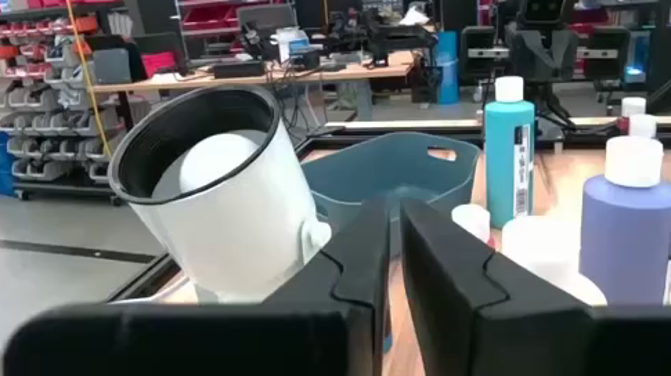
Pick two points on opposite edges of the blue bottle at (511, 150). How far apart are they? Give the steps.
Real size ≈ 4.7 cm
Edges: (485, 152), (532, 150)
Apparent size = √((532 − 485)² + (152 − 150)²) = 47 px
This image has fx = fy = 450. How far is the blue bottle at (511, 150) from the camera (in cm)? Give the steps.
Depth = focal length × real size / apparent size = 450 × 4.7 / 47 = 45.0 cm
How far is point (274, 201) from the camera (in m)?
0.269
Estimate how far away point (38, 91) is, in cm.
279.8
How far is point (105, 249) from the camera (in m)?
2.312
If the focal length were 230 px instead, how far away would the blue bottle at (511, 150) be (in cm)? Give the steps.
Depth = focal length × real size / apparent size = 230 × 4.7 / 47 = 23.0 cm
